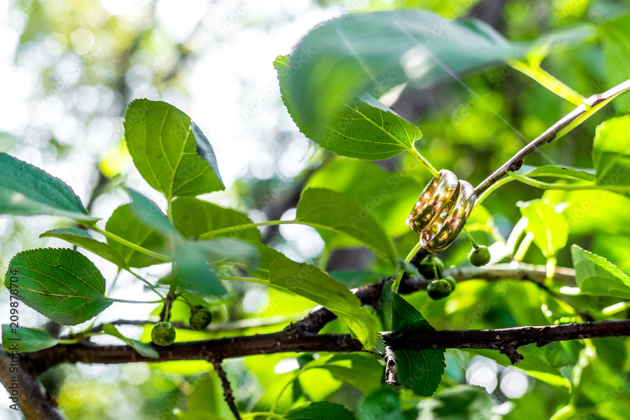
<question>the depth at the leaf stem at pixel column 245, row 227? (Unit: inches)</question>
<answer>7 in.</answer>
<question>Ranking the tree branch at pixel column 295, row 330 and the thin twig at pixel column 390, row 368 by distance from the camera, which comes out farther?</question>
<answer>I'd go with the tree branch.</answer>
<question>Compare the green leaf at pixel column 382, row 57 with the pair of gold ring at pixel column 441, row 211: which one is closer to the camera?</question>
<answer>Closer: the green leaf</answer>
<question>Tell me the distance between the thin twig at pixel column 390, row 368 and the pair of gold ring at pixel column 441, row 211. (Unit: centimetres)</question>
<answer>The distance is about 4 cm.</answer>
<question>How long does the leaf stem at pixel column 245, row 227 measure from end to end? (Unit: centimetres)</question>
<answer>My estimate is 3 cm.</answer>
